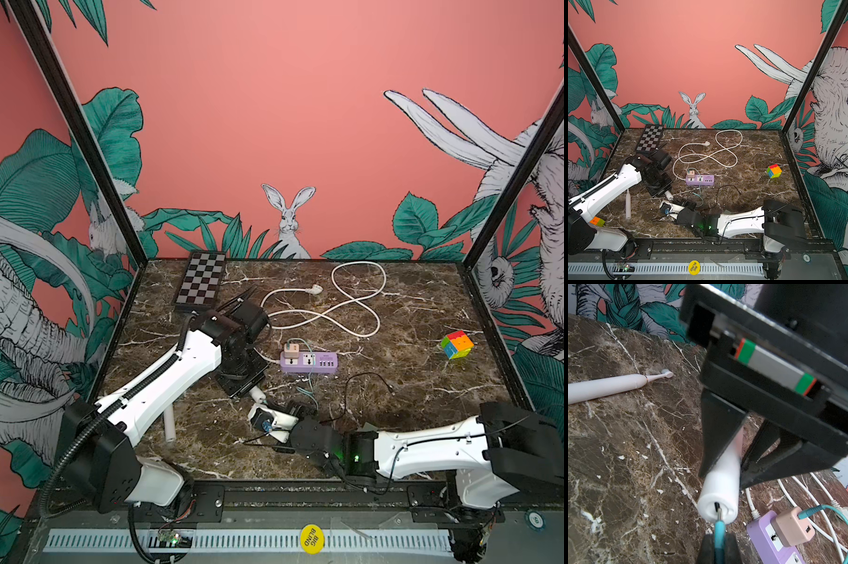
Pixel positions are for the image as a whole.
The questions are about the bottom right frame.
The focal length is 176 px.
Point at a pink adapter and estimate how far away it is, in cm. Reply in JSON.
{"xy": [792, 529], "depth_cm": 24.7}
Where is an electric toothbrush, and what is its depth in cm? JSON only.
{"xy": [719, 500], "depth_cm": 10.1}
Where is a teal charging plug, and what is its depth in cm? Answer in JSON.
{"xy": [719, 529], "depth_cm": 9.0}
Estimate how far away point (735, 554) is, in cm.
7.5
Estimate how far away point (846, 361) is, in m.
0.060
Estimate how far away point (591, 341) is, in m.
0.336
